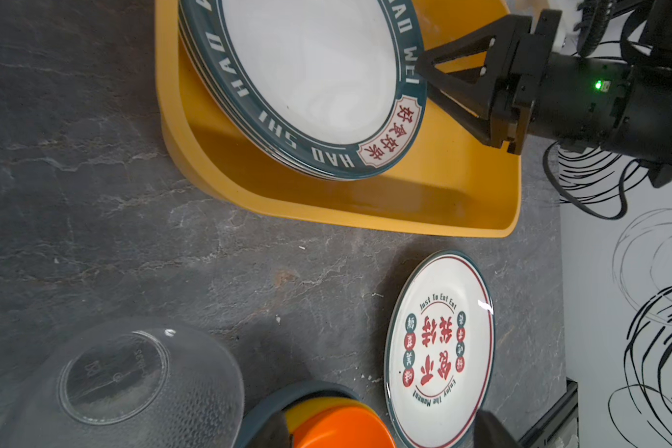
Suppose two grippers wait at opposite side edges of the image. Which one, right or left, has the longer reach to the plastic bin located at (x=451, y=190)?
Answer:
left
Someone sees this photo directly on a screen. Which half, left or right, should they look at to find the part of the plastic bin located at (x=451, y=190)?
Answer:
right
